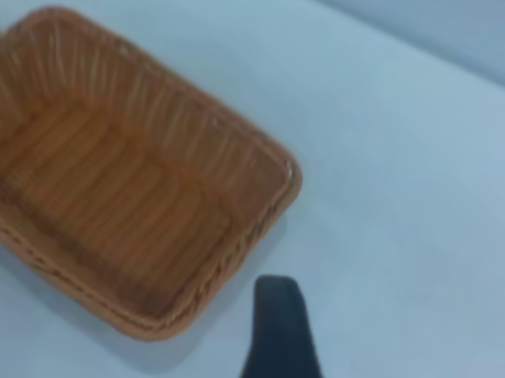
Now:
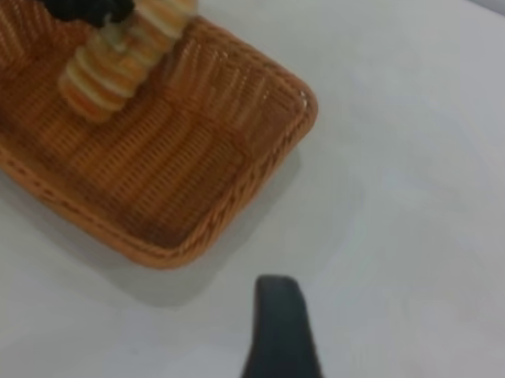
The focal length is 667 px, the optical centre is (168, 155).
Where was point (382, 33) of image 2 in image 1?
[367, 96]
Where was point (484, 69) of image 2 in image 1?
[466, 134]
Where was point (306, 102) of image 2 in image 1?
[291, 172]
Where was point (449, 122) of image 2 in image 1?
[431, 186]
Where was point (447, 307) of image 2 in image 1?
[427, 373]
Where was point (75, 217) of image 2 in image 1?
[65, 285]
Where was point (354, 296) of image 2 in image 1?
[338, 361]
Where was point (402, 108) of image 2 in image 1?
[385, 171]
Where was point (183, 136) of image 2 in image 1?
[173, 198]
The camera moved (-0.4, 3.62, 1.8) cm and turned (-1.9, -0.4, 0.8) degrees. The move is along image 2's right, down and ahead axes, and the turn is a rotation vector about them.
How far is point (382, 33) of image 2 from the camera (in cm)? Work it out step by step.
In image 1: (367, 96)
Lens distortion: small
Corrected for the turn = (367, 96) rotated by (1.9, 0.4, -0.8) degrees = (372, 71)
Shift in y = 71 - 33 = 38 px
Pixels from centre = 71 - 155 = -84 px
Depth = (focal length · move down - pixels from centre · move ahead) / shift = (667 · 3.62 - (-84) · 1.8) / 38 = (2414.54 - (-151.2)) / 38 = 2565.74 / 38 = 67.5 cm
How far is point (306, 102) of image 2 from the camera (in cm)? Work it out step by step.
In image 1: (291, 172)
Lens distortion: small
Corrected for the turn = (291, 172) rotated by (1.9, 0.4, -0.8) degrees = (296, 148)
Shift in y = 148 - 102 = 46 px
Pixels from centre = 148 - 155 = -7 px
Depth = (focal length · move down - pixels from centre · move ahead) / shift = (667 · 3.62 - (-7) · 1.8) / 46 = (2414.54 - (-12.6)) / 46 = 2427.14 / 46 = 52.8 cm
